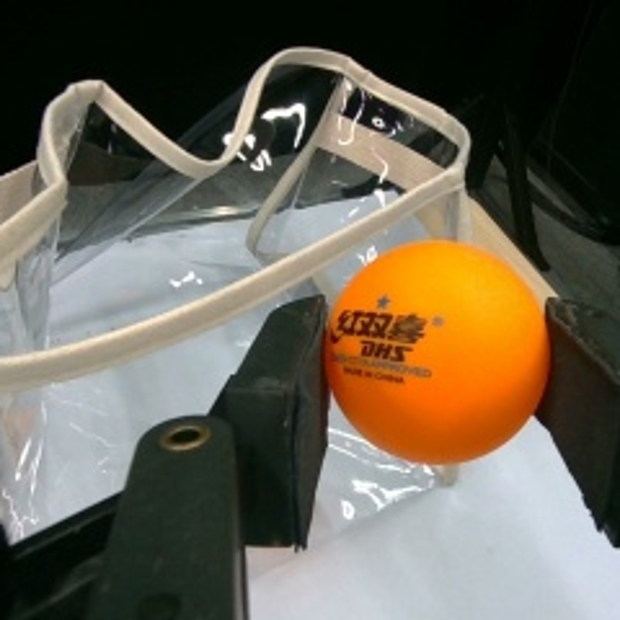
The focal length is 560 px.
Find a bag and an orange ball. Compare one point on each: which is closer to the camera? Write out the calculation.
Bag: pixel (83, 290), depth ~ 40.4 cm
Orange ball: pixel (437, 342), depth ~ 8.5 cm
Comparison: 8.5 < 40.4
Closer: orange ball
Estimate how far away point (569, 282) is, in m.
1.48
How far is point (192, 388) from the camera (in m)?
0.37
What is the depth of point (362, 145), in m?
0.37
